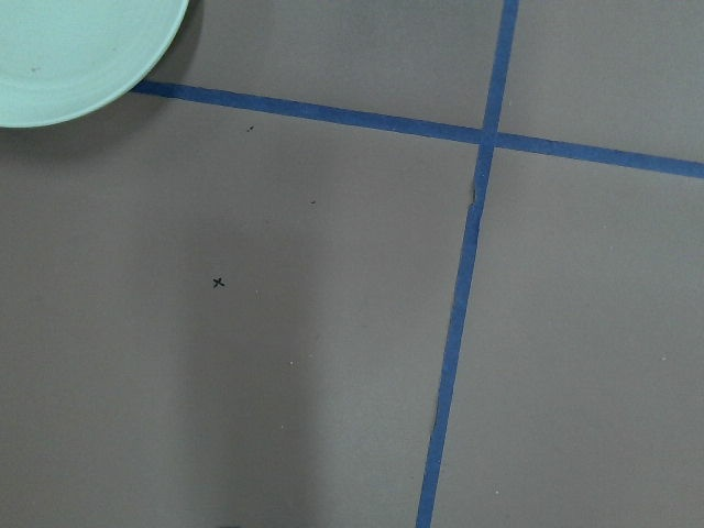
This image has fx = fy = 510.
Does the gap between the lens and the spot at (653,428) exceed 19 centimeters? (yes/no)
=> yes
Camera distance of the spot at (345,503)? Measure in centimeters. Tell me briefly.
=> It's roughly 35.7 centimeters from the lens.
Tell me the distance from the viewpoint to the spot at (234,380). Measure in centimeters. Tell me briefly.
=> Somewhere near 35.3 centimeters.
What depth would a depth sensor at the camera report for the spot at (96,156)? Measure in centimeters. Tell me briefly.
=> The depth is 34.6 centimeters.
